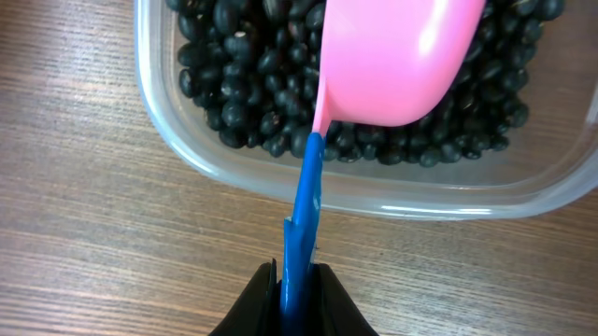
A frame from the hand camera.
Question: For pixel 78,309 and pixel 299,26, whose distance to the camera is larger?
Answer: Pixel 78,309.

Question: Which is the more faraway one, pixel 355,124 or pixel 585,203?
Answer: Pixel 585,203.

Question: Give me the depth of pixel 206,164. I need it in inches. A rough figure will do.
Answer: 4 in.

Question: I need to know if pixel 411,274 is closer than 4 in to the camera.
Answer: No.

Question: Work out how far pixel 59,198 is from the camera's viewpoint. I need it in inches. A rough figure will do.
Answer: 7 in.

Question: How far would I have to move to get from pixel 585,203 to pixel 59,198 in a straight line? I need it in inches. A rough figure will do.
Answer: 12 in.

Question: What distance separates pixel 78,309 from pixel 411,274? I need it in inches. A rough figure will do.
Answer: 8 in.

